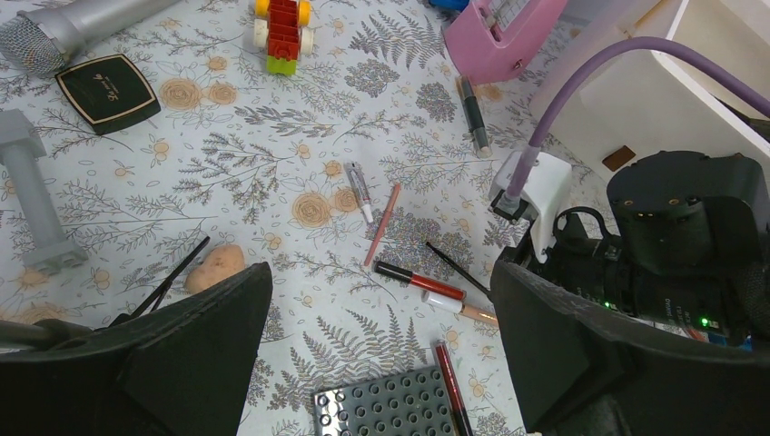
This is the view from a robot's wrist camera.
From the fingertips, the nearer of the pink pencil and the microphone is the pink pencil.
